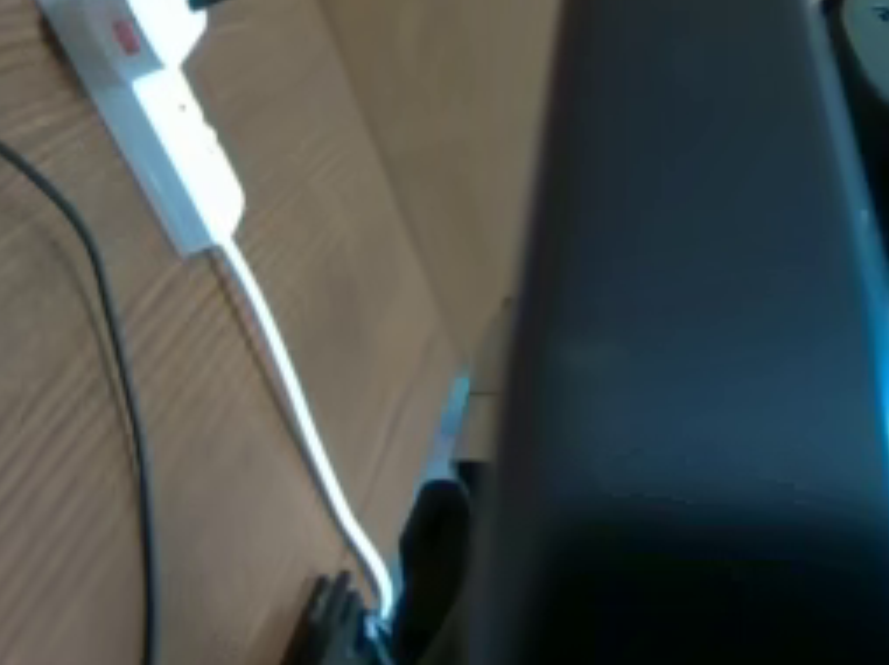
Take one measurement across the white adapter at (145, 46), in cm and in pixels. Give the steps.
True span ≈ 6.6 cm
Edge pixels: (86, 80), (205, 14)
Apparent span = √((205 - 86)² + (80 - 14)²) = 136 px
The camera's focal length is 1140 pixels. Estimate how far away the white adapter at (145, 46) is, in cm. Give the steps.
Depth = focal length · true span / apparent span = 1140 · 6.6 / 136 = 55.3 cm
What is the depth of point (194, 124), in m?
0.608
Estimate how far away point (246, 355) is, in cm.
64.6
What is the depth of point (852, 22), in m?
0.231
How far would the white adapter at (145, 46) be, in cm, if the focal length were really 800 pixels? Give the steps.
Depth = focal length · true span / apparent span = 800 · 6.6 / 136 = 38.8 cm
